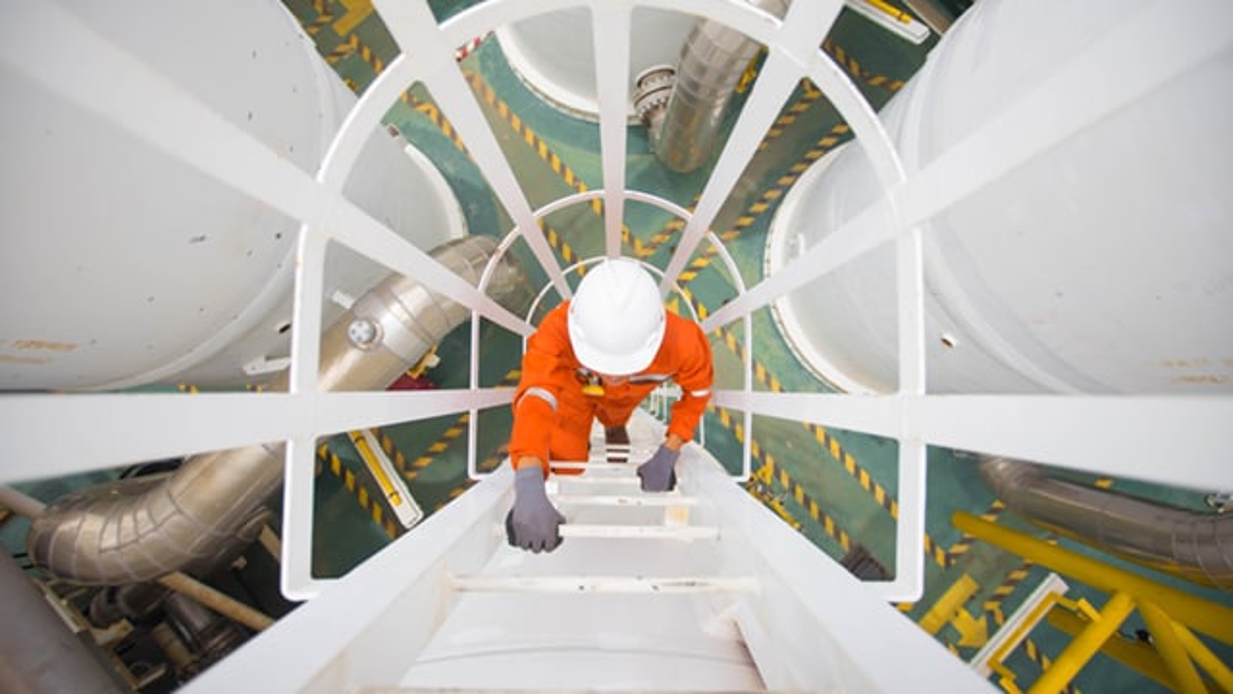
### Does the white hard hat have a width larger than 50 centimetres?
no

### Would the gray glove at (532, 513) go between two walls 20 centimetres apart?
yes

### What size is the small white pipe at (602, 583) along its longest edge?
46 centimetres

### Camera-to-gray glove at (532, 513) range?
126 centimetres

